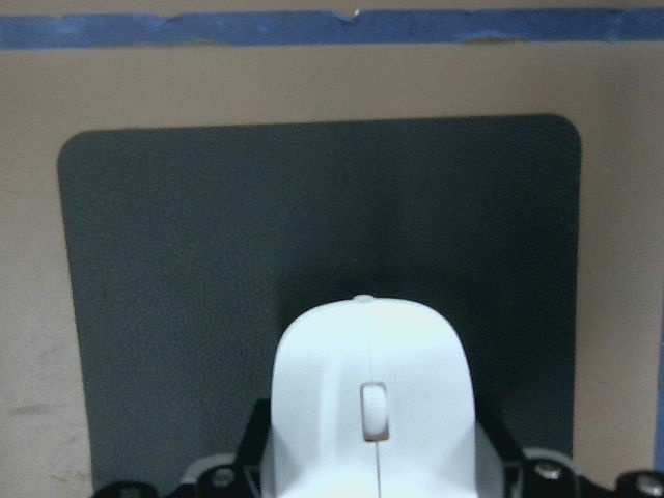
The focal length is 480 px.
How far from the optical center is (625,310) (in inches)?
6.48

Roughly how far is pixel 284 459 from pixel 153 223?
0.082m

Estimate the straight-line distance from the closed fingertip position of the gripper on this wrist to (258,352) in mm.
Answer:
44

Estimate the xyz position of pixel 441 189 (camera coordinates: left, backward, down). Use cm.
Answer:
(-3.5, -15.7, -1.9)

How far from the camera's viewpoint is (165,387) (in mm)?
161

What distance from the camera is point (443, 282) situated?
16.0cm

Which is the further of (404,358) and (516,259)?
(516,259)

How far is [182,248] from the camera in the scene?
0.156 m

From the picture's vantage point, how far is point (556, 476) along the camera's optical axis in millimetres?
105

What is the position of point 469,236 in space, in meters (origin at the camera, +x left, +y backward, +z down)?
(-0.045, -0.159, -0.004)

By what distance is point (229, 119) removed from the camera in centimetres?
15.2

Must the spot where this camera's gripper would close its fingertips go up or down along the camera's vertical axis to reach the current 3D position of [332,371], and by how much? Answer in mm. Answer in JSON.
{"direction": "up", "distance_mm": 23}

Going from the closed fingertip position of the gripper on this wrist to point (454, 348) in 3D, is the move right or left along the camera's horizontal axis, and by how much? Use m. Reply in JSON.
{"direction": "right", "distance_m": 0.023}

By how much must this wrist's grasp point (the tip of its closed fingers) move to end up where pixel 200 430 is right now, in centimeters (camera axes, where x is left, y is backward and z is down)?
(5.7, -0.3, 0.4)

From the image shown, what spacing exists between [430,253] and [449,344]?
0.033m

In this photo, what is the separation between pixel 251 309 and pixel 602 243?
119 mm

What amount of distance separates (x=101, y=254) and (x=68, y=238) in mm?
11

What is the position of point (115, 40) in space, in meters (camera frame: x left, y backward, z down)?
(0.067, -0.148, -0.064)

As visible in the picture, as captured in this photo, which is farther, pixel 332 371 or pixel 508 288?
pixel 508 288

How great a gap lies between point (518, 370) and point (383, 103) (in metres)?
0.101

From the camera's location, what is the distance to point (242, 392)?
16.2 centimetres

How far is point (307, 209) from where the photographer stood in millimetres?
156

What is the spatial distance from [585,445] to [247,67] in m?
0.172

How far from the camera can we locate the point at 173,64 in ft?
0.489
